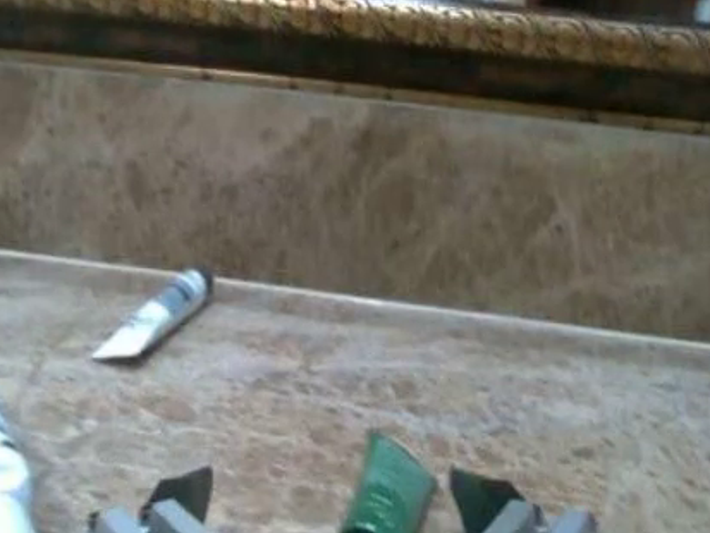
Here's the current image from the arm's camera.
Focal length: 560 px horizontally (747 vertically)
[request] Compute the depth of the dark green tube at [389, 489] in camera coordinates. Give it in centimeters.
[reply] 23.2
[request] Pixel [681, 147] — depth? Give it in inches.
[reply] 17.6
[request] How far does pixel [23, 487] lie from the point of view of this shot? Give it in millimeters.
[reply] 184
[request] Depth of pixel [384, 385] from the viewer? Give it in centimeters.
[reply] 34.8
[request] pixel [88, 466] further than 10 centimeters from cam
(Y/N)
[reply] Y
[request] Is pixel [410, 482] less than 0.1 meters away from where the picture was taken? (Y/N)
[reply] N
